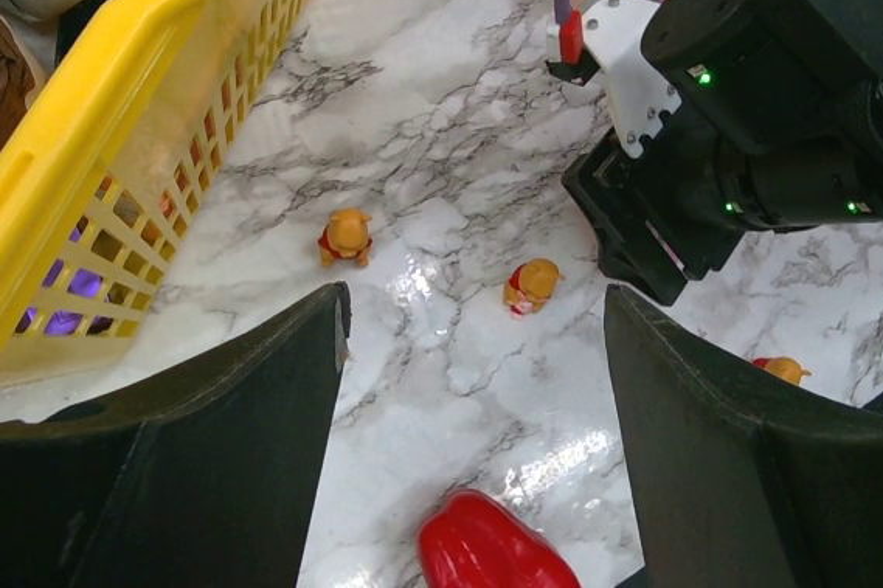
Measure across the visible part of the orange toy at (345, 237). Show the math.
True size ≈ 2.9 cm
Edges: (345, 210), (345, 258)
Size in pixels = 258 - 210 = 48 px
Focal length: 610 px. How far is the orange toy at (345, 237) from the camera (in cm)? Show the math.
Depth = focal length · true size / size in pixels = 610 · 2.9 / 48 = 36.9 cm
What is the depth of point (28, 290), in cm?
14.0
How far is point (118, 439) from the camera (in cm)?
6.3
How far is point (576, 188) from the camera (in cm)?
31.8
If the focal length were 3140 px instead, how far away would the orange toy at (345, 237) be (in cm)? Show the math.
Depth = focal length · true size / size in pixels = 3140 · 2.9 / 48 = 189.7 cm
